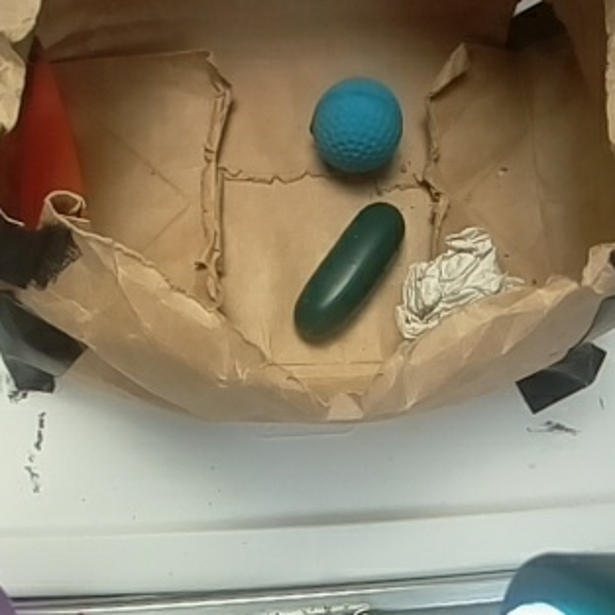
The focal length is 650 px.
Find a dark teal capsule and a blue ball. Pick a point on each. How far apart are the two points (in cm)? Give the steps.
Dark teal capsule: pixel (348, 270), depth ~ 29.2 cm
Blue ball: pixel (358, 122), depth ~ 28.0 cm
Difference in the image plane ~ 6.3 cm
Depth difference = 29.2 - 28.0 = 1.2 cm
Total distance = sqrt(difference in the image plane**2 + depth difference**2) = sqrt(6.3**2 + 1.2**2) = 6.4 cm
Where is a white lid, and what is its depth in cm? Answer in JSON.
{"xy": [289, 478], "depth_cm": 30.0}
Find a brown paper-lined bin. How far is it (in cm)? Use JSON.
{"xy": [154, 360], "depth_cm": 18.5}
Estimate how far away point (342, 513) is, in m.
0.298
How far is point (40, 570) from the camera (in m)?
0.298
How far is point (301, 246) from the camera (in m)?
0.311
